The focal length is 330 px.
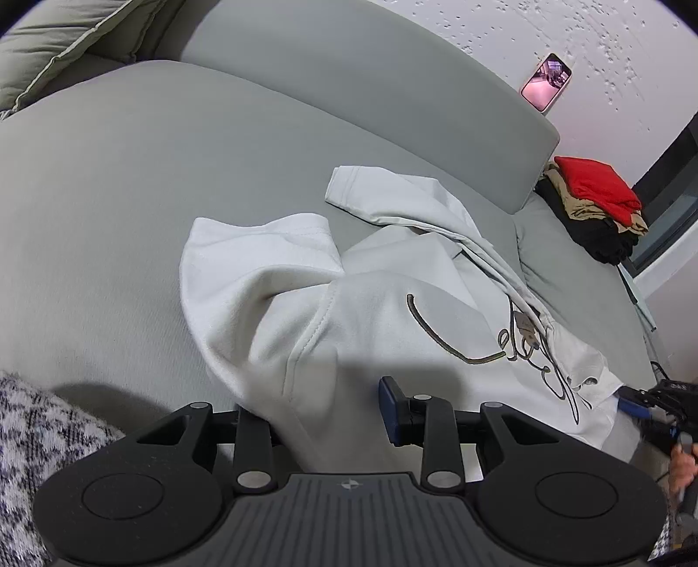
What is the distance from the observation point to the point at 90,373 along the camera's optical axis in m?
0.137

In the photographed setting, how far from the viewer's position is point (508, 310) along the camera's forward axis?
294 mm

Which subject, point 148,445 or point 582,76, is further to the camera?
point 582,76

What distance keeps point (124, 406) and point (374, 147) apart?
49.6 cm

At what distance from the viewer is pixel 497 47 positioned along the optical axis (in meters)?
0.501

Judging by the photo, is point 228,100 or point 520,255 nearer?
point 228,100

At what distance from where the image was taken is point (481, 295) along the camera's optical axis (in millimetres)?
289

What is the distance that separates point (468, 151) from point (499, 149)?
70 mm

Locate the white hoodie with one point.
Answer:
(371, 305)

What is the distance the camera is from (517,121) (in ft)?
1.727

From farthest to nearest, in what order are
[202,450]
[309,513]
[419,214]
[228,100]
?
[228,100]
[419,214]
[202,450]
[309,513]

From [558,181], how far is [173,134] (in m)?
0.749

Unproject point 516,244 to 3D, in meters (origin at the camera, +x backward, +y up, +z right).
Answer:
(-0.548, 0.112, 0.300)

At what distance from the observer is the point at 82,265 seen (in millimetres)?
165

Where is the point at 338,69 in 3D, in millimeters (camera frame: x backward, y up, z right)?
(-482, 429, -29)

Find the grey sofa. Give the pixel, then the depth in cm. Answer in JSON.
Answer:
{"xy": [130, 196], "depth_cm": 21.7}

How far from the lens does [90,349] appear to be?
144 mm

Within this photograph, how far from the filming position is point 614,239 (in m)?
0.506

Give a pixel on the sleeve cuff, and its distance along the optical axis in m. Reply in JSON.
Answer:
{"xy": [345, 186], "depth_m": 0.325}

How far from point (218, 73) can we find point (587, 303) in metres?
0.768
